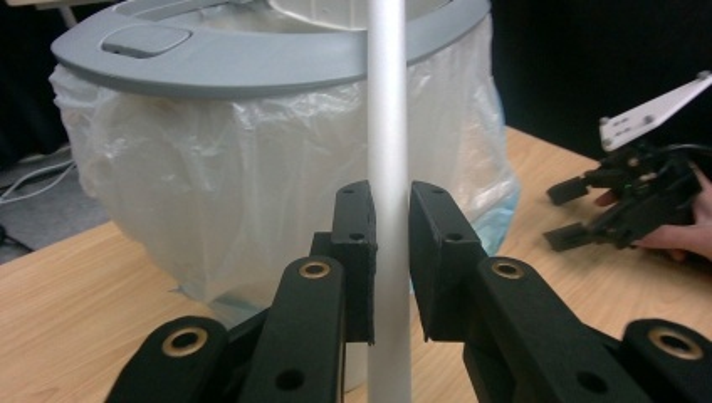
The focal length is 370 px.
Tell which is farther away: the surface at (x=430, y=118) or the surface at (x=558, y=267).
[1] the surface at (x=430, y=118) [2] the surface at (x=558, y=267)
2

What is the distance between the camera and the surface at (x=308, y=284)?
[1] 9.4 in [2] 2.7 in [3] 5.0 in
2

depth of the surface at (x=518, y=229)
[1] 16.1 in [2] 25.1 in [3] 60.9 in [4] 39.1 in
1

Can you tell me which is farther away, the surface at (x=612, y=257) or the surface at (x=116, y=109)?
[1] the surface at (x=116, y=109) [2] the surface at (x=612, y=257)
2

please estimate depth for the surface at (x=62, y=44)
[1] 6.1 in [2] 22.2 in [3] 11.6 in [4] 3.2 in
1

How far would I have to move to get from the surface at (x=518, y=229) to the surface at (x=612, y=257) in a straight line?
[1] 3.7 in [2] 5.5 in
1

